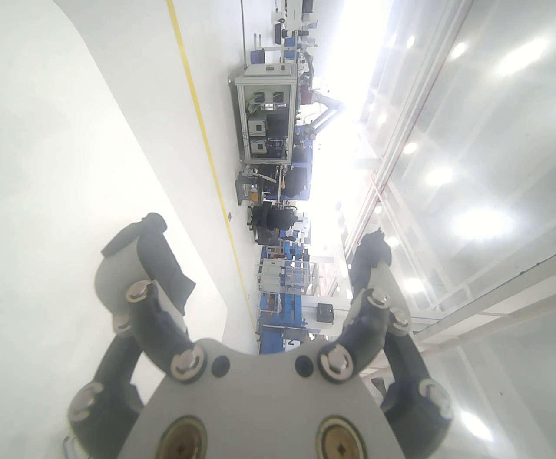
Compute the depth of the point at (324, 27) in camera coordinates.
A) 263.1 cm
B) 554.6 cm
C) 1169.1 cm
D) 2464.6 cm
B)
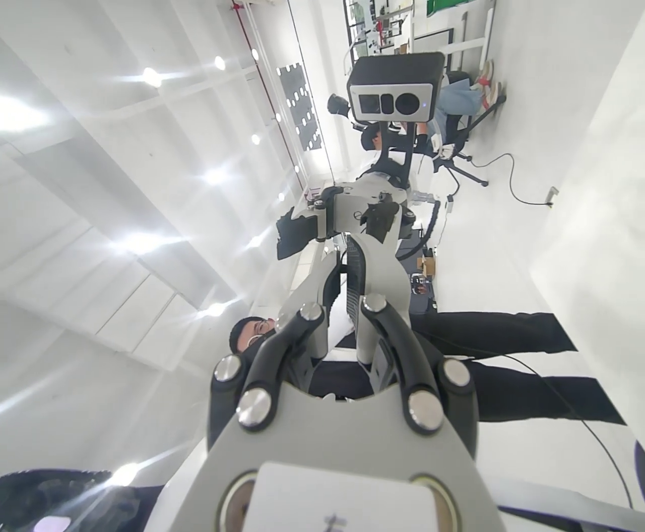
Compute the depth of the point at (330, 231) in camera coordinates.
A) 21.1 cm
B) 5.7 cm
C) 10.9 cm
A)
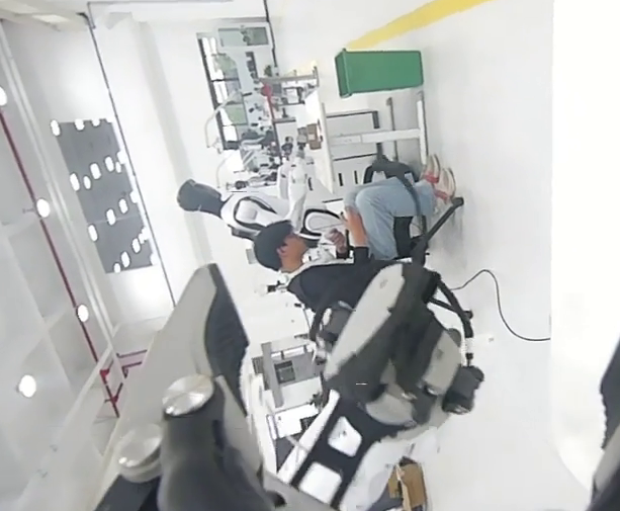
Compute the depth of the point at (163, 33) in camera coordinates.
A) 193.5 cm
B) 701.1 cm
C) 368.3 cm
B)
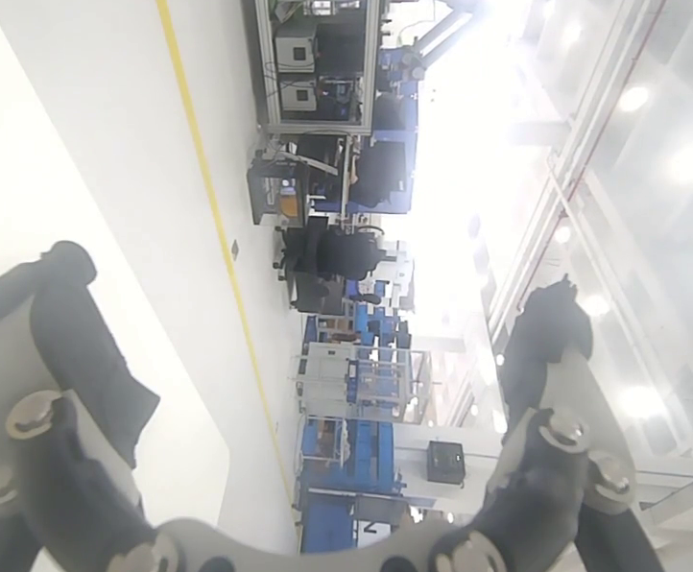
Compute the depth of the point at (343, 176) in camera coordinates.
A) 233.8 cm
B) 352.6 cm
B)
